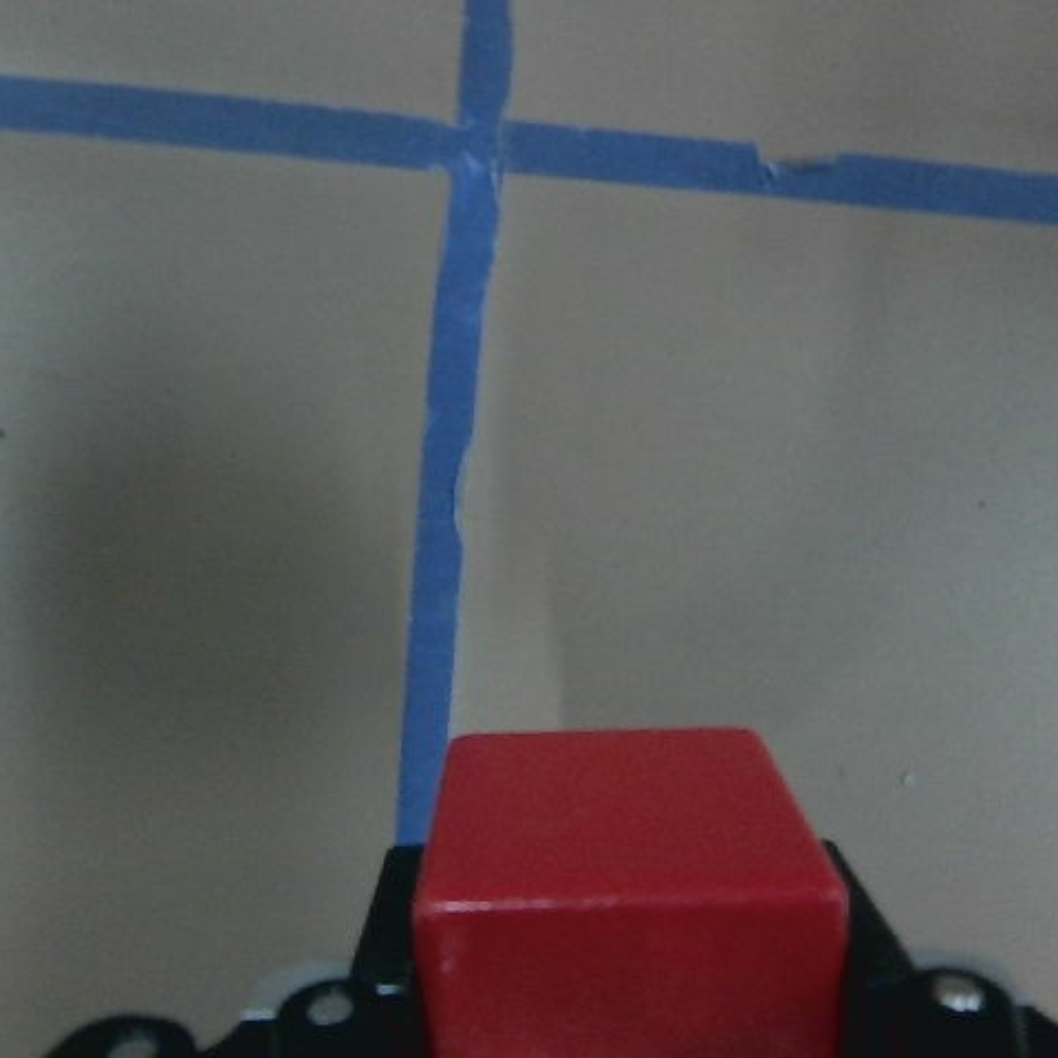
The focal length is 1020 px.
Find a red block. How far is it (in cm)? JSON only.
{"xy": [633, 893], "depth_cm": 12.4}
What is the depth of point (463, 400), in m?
0.206
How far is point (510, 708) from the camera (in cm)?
22.1
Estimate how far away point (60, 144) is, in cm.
19.1
